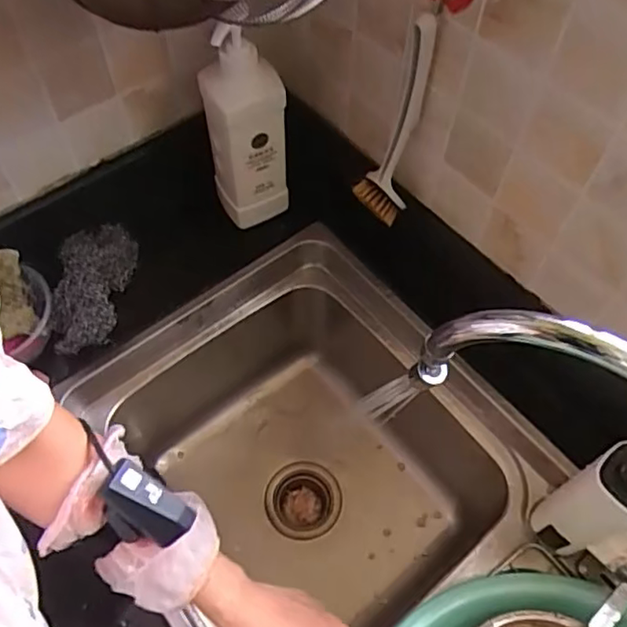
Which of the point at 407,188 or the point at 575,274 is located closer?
the point at 575,274

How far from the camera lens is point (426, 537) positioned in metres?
0.86

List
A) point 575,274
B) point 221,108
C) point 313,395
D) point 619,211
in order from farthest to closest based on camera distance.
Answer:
point 313,395 → point 221,108 → point 575,274 → point 619,211

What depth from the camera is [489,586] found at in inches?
25.09

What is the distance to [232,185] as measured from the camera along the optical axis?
771mm

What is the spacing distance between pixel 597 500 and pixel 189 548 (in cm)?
36.4

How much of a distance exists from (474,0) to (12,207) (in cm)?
54.4

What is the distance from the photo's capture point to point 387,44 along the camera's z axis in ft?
2.13

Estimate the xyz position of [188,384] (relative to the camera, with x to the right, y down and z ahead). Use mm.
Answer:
(-194, 110, 955)

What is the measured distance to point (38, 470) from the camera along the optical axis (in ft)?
1.47

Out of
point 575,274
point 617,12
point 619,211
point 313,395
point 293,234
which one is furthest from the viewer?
point 313,395

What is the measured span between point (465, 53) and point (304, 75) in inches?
9.26

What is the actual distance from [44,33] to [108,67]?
0.08m

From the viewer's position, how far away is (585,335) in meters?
0.39

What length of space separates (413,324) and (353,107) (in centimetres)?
27.6

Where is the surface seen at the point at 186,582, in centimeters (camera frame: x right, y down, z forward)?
(-10.0, 21.1, 48.5)

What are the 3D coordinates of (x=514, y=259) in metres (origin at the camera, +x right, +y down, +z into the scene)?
(0.215, -0.058, 0.661)

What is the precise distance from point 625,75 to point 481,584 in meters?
0.49

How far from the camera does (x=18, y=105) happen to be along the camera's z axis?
2.070 ft

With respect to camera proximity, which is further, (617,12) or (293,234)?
(293,234)

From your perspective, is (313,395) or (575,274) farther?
(313,395)

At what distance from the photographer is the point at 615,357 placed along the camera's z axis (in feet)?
1.31

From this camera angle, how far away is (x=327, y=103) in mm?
766
